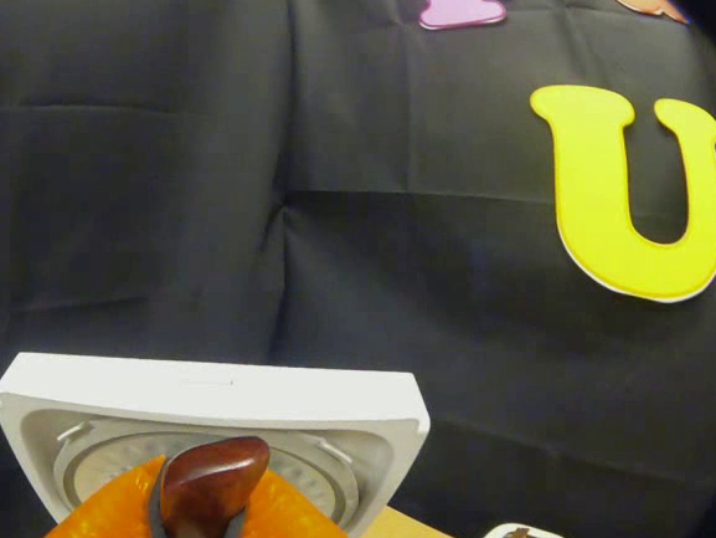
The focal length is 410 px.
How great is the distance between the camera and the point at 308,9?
2.055 feet

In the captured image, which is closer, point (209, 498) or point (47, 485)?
point (209, 498)

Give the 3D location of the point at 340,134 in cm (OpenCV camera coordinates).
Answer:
(-1.4, -25.2, 64.5)

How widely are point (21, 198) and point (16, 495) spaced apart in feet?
2.223

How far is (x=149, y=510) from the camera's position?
0.268 feet

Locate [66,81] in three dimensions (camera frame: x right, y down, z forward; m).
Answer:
(-0.443, -0.382, 0.471)

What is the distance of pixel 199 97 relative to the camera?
0.689 m

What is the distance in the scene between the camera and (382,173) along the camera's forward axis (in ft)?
2.078

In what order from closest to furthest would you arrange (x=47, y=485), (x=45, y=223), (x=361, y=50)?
(x=47, y=485) → (x=45, y=223) → (x=361, y=50)

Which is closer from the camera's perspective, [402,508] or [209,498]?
[209,498]

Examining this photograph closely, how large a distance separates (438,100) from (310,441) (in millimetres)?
614

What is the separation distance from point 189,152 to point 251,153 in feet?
0.437

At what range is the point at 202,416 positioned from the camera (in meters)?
0.131

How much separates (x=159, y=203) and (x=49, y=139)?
255mm

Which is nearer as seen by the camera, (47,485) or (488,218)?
(47,485)

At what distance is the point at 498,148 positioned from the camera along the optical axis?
0.586 metres

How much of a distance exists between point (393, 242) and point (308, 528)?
56.6 centimetres

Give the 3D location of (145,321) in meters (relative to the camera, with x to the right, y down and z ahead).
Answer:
(-0.419, 0.120, 0.708)

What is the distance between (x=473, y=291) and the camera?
60.0 cm

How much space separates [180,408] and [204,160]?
68.0cm

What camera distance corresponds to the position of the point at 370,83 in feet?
2.044

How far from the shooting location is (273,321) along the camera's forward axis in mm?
721

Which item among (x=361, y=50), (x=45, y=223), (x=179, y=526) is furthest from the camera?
(x=361, y=50)
